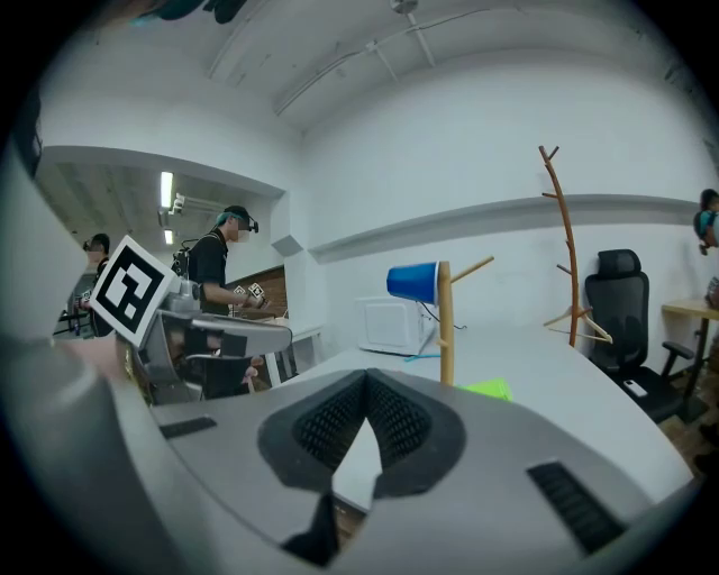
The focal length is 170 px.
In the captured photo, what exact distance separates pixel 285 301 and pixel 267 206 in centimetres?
152.0

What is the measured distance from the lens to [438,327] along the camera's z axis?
0.98 metres

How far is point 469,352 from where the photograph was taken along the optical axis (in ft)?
2.00

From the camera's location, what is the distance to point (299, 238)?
1.60m

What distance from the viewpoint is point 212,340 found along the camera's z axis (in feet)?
0.34

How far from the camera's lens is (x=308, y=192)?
1.66m

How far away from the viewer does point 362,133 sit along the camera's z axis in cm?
127.4

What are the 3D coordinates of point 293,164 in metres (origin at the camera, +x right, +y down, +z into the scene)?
(-0.832, -1.404, 1.650)

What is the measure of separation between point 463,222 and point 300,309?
64.66 inches

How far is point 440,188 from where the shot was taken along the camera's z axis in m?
0.96

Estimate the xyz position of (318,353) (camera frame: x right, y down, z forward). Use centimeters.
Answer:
(-45.4, 67.7, 155.5)

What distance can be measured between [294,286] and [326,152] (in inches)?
59.03

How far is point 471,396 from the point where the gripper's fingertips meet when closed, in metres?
0.07

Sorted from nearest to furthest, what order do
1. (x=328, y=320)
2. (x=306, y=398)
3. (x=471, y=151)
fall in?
(x=306, y=398), (x=471, y=151), (x=328, y=320)

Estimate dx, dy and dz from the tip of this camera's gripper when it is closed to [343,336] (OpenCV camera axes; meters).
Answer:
(-0.203, 0.455, 1.487)

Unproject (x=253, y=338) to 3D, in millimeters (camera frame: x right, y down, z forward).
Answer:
(-93, 45, 122)

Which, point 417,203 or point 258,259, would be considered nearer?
point 417,203

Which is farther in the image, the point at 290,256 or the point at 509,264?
the point at 290,256

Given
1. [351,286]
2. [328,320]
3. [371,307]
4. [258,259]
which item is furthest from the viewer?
[258,259]

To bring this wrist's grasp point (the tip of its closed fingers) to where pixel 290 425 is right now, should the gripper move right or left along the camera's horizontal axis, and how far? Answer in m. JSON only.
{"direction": "left", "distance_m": 0.019}

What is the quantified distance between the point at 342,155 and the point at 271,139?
35.23 inches

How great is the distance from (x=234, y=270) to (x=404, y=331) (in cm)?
375.3

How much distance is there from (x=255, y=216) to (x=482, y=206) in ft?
10.35

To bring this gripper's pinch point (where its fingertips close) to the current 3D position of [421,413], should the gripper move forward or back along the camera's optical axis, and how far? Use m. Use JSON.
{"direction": "back", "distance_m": 0.049}

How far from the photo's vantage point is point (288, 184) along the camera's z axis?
1.59m

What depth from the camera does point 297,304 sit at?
1712 millimetres

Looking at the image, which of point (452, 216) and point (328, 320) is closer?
point (452, 216)
